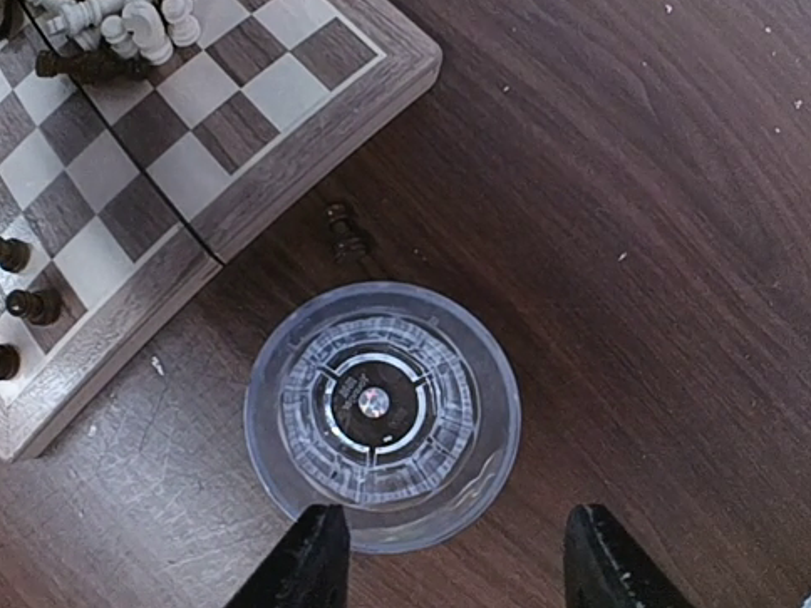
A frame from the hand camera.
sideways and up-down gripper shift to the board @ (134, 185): Left 14.1 centimeters and up 1.5 centimeters
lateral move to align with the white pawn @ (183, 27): Left 12.6 centimeters
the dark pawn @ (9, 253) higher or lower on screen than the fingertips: Higher
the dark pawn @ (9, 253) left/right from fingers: Left 19.4 centimeters
